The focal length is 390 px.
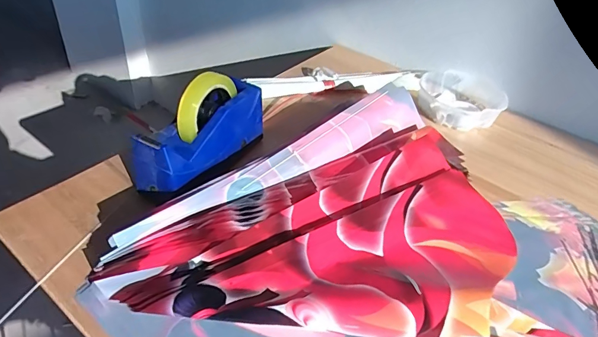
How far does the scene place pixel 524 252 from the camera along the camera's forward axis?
50.3 centimetres

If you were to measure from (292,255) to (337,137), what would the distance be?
0.209m

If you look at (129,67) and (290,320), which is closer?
(290,320)

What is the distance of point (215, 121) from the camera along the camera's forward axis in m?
0.512

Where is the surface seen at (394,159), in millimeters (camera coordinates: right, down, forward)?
(135, -12, 555)

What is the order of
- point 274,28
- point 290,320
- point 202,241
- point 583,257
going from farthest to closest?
point 274,28
point 583,257
point 202,241
point 290,320

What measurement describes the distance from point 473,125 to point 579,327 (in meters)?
0.378

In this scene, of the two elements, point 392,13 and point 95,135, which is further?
point 95,135

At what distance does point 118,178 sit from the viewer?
1.789 feet

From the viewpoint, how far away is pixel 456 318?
1.284ft

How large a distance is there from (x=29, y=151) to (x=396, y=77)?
1228mm

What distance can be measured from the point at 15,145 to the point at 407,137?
135.3 cm

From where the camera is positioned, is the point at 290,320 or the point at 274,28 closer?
the point at 290,320

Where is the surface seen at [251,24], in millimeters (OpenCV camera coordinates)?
(-148, -448, 1225)

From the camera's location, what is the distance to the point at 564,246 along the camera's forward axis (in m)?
0.521

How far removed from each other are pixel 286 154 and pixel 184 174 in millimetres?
133

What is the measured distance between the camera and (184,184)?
484mm

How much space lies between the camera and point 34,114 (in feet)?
4.823

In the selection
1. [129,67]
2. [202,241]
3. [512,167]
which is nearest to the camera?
[202,241]

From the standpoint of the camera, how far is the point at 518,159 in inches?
26.73

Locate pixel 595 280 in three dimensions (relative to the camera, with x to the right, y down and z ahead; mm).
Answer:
(361, 136, 481)

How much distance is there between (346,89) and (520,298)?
466 mm

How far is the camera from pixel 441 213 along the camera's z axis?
0.520m
